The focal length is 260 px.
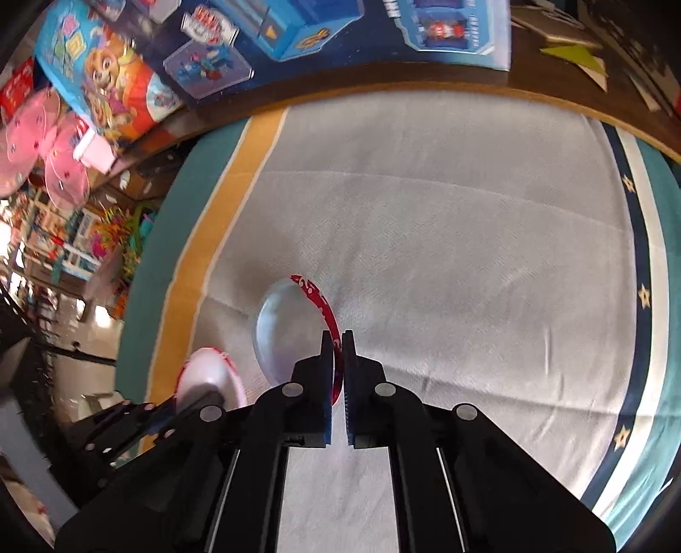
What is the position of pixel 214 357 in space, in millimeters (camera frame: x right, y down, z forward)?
(-77, 53, 147)

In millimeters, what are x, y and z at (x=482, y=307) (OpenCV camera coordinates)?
(77, 18, 122)

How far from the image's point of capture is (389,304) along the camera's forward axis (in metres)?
0.14

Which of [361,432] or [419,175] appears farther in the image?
[419,175]

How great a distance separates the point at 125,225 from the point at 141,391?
824mm

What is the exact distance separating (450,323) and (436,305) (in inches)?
0.50

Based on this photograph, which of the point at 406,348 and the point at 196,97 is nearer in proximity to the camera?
the point at 406,348

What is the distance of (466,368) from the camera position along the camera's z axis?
11.6 centimetres

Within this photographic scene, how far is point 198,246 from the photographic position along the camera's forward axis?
0.22m

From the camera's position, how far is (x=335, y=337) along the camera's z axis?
11.5cm

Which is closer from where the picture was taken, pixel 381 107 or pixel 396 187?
pixel 396 187

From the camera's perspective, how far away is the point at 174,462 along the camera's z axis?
0.05 metres

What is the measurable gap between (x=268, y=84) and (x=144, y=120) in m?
0.32

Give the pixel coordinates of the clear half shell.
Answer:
(285, 327)

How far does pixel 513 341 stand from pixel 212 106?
409 millimetres

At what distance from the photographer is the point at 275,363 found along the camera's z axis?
0.446 ft

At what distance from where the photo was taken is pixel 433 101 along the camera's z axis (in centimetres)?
17.0

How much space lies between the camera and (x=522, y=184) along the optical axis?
130 mm
